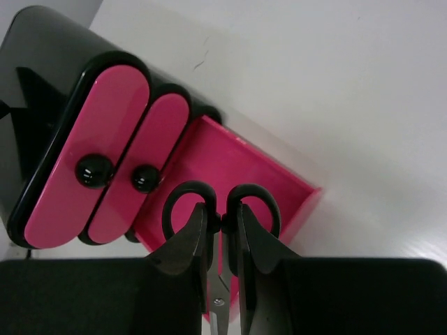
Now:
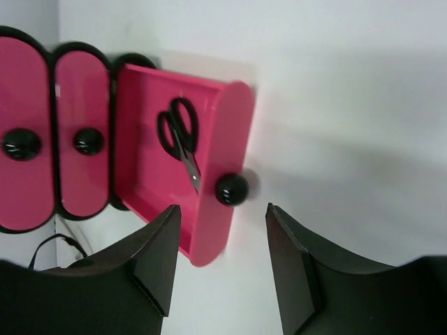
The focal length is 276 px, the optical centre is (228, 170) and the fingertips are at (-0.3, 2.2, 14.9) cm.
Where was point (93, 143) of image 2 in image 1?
[151, 182]
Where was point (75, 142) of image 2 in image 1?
[135, 175]
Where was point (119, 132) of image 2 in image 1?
[167, 171]
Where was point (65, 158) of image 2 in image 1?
[114, 186]
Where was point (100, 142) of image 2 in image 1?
[157, 183]
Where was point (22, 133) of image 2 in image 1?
[101, 160]
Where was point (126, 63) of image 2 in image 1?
[205, 114]
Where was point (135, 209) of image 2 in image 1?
[146, 242]
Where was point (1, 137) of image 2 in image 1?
[81, 159]
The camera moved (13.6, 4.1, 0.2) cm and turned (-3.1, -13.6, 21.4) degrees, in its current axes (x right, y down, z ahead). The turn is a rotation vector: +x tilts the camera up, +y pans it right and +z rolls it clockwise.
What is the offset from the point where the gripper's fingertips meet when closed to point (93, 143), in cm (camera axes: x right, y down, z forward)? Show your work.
Same point in image 1: (151, 182)
Lens distortion: small
Without the rotation = (151, 182) rotated by (3.1, 13.6, -21.4) degrees = (224, 182)
Parallax in x = 224 − 93 = 131 px
Pixels from centre = 224 − 228 = -4 px
Depth = (focal length × move right − pixels from centre × move ahead) ÷ parallax = (276 × 13.6 − (-4) × 0.2) ÷ 131 = (3753.6 − (-0.8)) ÷ 131 = 3754.4 ÷ 131 = 28.7 cm
Right of the camera ≈ -14.1 cm
Down from the camera ≈ -2.9 cm
Offset = (right, down, depth) − fingertips = (-14.1, -2.9, 28.7) − (-0.3, 2.2, 14.9) = (-13.8, -5.1, 13.8) cm
Between the fingers? no
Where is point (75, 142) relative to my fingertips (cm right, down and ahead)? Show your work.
Same point in image 1: (135, 175)
Lens distortion: small
Without the rotation = (135, 175) rotated by (3.1, 13.6, -21.4) degrees = (207, 181)
Parallax in x = 207 − 75 = 132 px
Pixels from centre = 207 − 228 = -21 px
Depth = (focal length × move right − pixels from centre × move ahead) ÷ parallax = (276 × 13.6 − (-21) × 0.2) ÷ 132 = (3753.6 − (-4.2)) ÷ 132 = 3757.8 ÷ 132 = 28.5 cm
Right of the camera ≈ -16.0 cm
Down from the camera ≈ -3.0 cm
Offset = (right, down, depth) − fingertips = (-16.0, -3.0, 28.5) − (-0.3, 2.2, 14.9) = (-15.7, -5.2, 13.6) cm
Between the fingers? no
